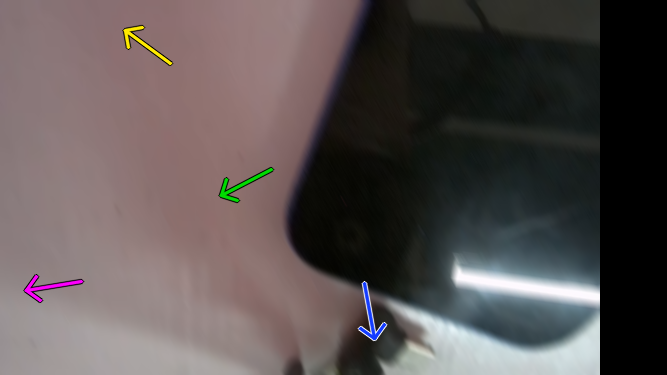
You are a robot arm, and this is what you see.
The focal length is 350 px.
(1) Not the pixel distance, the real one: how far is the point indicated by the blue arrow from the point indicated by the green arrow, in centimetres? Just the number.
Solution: 4.9
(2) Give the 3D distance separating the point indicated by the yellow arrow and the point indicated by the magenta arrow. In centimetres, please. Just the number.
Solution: 6.9
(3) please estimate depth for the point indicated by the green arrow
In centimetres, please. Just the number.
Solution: 7.7
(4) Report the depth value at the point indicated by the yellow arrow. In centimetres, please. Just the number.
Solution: 6.6
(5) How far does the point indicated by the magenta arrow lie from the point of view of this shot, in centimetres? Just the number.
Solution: 9.4
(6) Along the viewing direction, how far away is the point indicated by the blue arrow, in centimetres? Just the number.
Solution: 8.5
